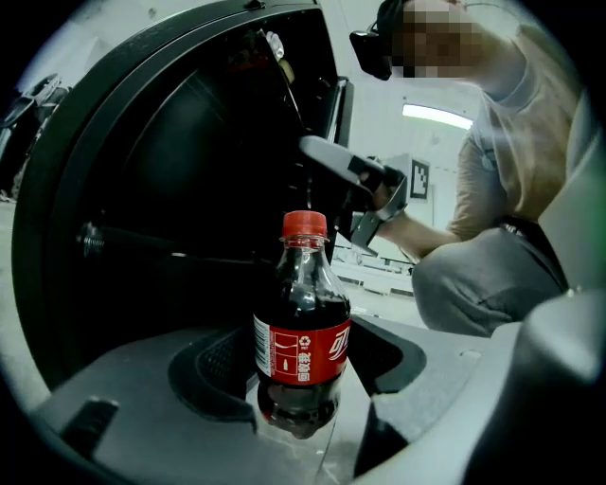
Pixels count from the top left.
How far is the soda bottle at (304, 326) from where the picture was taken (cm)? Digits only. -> 6.2
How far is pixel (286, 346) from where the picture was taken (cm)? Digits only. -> 6.2
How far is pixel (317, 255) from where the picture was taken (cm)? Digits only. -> 8.3
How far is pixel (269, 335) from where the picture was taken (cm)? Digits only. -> 6.5
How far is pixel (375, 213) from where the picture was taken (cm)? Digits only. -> 18.4
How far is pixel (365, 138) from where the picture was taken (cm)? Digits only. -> 283.3
